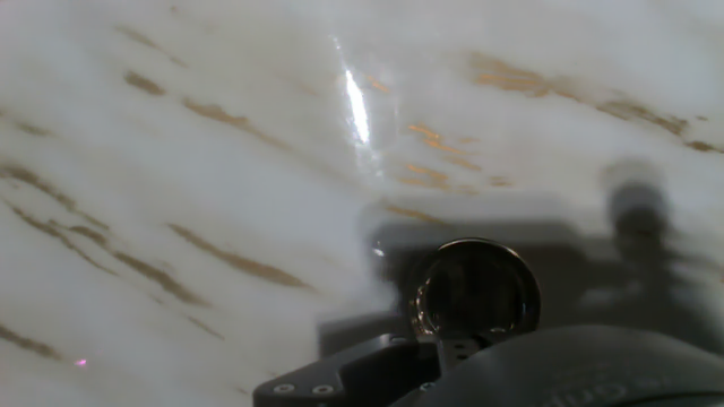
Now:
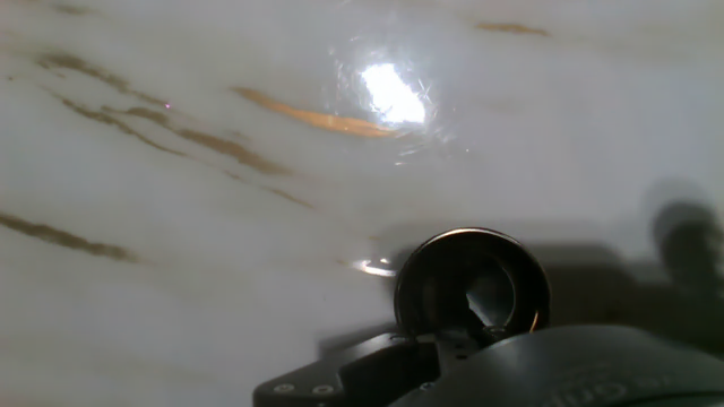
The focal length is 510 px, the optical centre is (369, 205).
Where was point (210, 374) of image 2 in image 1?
out of view
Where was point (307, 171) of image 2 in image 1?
[224, 306]
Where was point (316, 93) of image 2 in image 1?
[243, 240]
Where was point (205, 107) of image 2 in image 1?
[142, 236]
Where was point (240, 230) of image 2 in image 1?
[157, 347]
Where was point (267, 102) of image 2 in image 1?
[198, 240]
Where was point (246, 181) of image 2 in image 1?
[168, 306]
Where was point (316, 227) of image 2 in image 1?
[225, 356]
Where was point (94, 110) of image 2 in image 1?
[41, 221]
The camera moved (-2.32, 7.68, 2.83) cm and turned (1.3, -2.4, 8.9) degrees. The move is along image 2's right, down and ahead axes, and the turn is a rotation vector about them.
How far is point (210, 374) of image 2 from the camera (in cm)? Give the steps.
Same point in image 1: out of view, so can't triangulate
Depth: about 22.3 cm
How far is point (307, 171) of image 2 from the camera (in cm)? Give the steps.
Same point in image 1: (224, 306)
Lens distortion: small
With the camera's turn undone = (224, 306) rotated by (-1.3, 2.4, -8.9) degrees = (264, 336)
Parallax in y = 336 - 171 = 165 px
Pixels from centre = 336 - 205 = 131 px
Depth = (focal length * move down - pixels from centre * move ahead) / parallax = (510 * 7.68 - 131 * 2.83) / 165 = (3916.8 - 370.73) / 165 = 3546.07 / 165 = 21.5 cm
